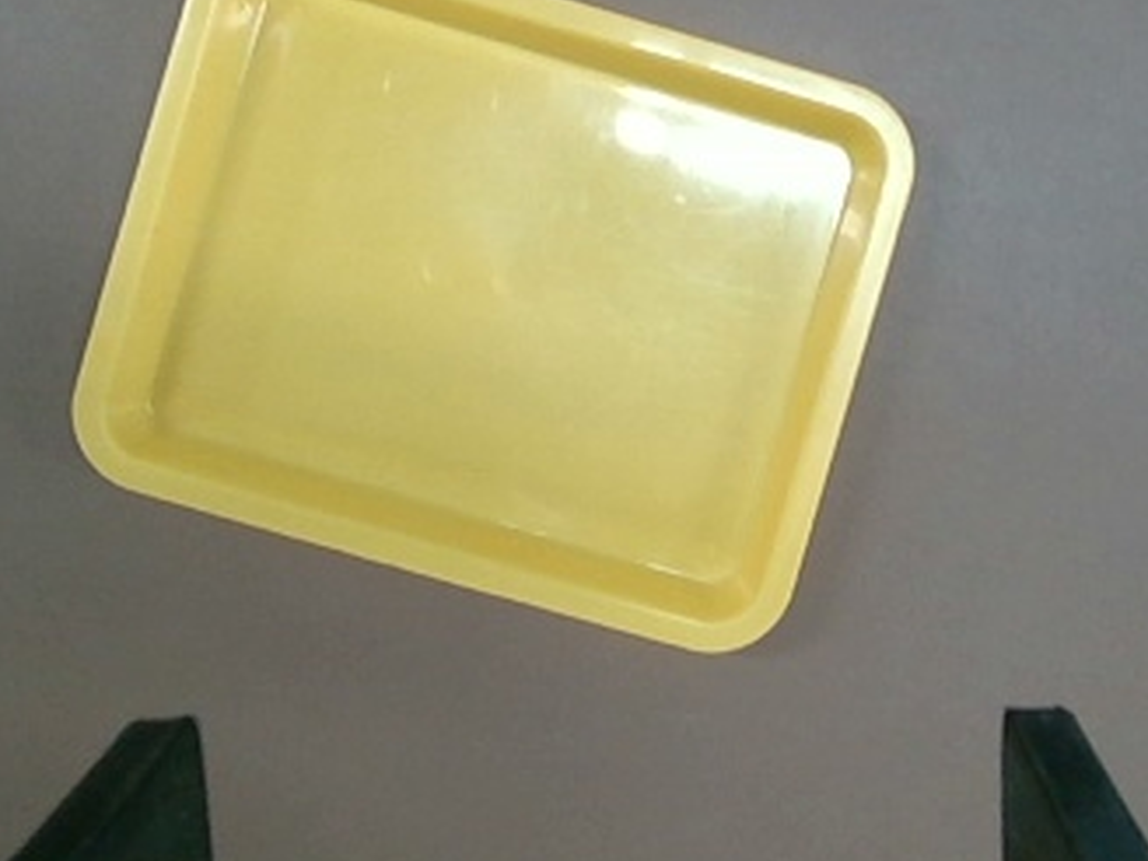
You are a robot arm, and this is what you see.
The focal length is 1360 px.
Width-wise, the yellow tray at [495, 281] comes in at 33.3 cm.
